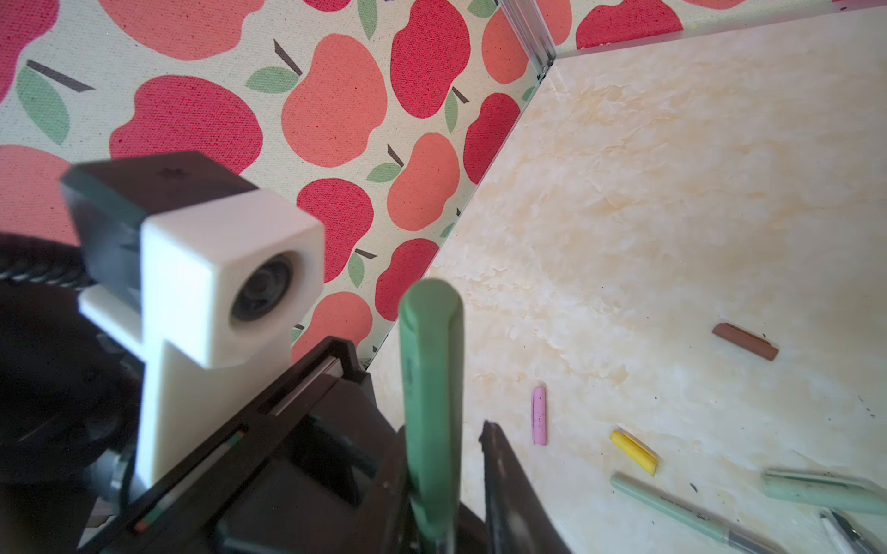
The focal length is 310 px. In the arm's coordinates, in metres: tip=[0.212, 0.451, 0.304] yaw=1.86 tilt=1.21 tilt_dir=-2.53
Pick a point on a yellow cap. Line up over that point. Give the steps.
Yellow cap: pixel (645, 458)
Going straight down, the gripper lands at: (653, 477)
Offset right in the picture ≈ 0.000 m
Offset up in the picture ≈ 0.013 m
Picture right, in the arm's axes = (cos(yaw), sin(yaw)) = (cos(1.86), sin(1.86)) = (-0.285, 0.958)
Picture up, in the arm's axes = (-sin(yaw), cos(yaw)) = (-0.958, -0.285)
Move = offset right × picture right + offset up × picture up = 0.000 × (-0.285, 0.958) + 0.013 × (-0.958, -0.285) = (-0.012, -0.004) m
Goal = tip + move = (0.212, 0.451) + (-0.012, -0.004) = (0.200, 0.447) m
Distance to move = √((-0.012)² + (-0.004)²) = 0.013 m
Lined up already (within 0.02 m)? 0.013 < 0.02, so yes
